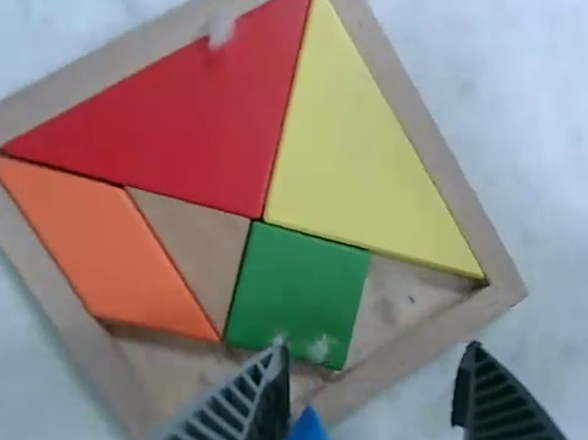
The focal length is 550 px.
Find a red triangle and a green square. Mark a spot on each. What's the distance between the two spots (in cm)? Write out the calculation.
Red triangle: at (188, 119), depth ≈ 15.2 cm
Green square: at (298, 290), depth ≈ 15.7 cm
Offset across the image ≈ 5.6 cm
Depth offset = 15.7 - 15.2 = 0.5 cm
Distance = √(offset across the image² + depth offset²) = √(5.6² + 0.5²) = 5.6 cm
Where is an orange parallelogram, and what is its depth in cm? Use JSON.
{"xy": [103, 247], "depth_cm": 14.8}
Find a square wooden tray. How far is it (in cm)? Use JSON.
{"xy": [71, 306], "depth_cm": 14.8}
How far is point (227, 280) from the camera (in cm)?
15.4
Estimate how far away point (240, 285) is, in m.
0.154
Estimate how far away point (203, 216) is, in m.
0.153
